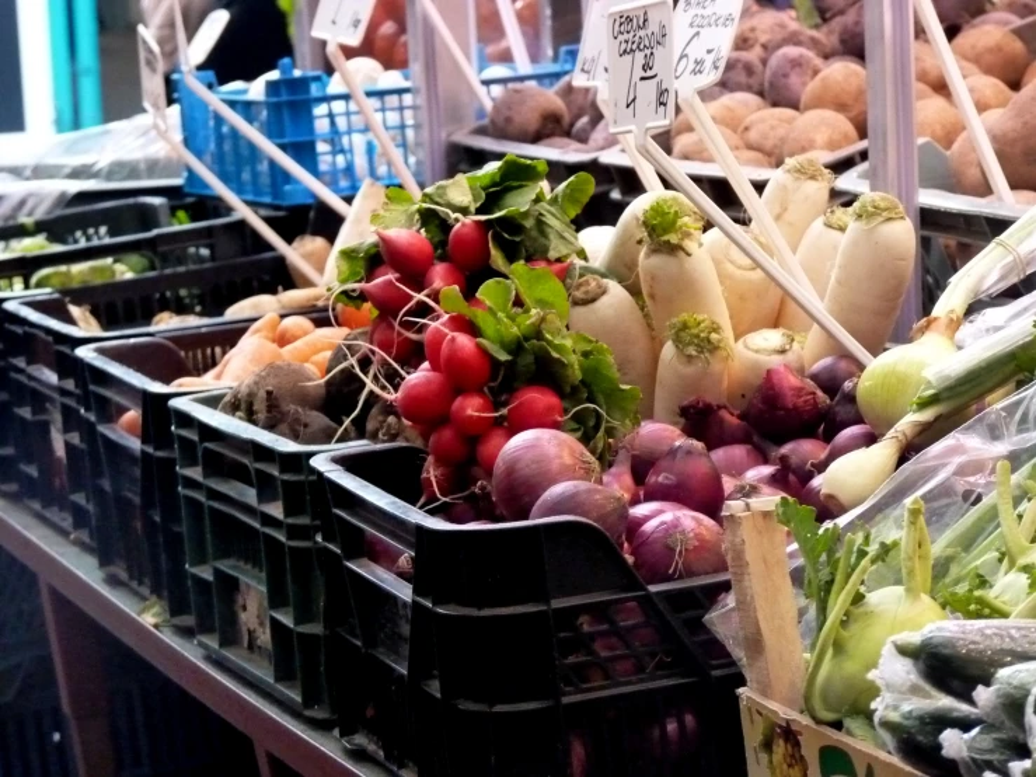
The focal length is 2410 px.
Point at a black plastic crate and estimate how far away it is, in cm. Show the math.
Location: (254, 551)
Edges: (217, 392), (293, 708)
Size in pixels = sqrt((293 - 217)**2 + (708 - 392)**2) = 325 px
True size ~ 26.1 cm
Depth = focal length * true size / size in pixels = 2410 * 26.1 / 325 = 193.5 cm
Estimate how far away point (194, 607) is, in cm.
204.6
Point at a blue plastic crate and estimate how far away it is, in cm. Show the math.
Location: (314, 133)
Edges: (191, 150), (569, 72)
Size in pixels = sqrt((569 - 191)**2 + (150 - 72)**2) = 386 px
True size ~ 50.3 cm
Depth = focal length * true size / size in pixels = 2410 * 50.3 / 386 = 314.0 cm
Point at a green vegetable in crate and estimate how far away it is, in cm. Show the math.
Location: (857, 613)
Edges: (837, 720), (910, 501)
Size in pixels = sqrt((910 - 837)**2 + (720 - 501)**2) = 231 px
True size ~ 13.1 cm
Depth = focal length * true size / size in pixels = 2410 * 13.1 / 231 = 136.7 cm
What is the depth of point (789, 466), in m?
1.75
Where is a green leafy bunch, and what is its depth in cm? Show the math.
Location: (550, 352)
Edges: (482, 284), (625, 431)
Size in pixels = sqrt((625 - 482)**2 + (431 - 284)**2) = 205 px
True size ~ 15.5 cm
Depth = focal length * true size / size in pixels = 2410 * 15.5 / 205 = 182.2 cm
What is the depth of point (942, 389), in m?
1.66
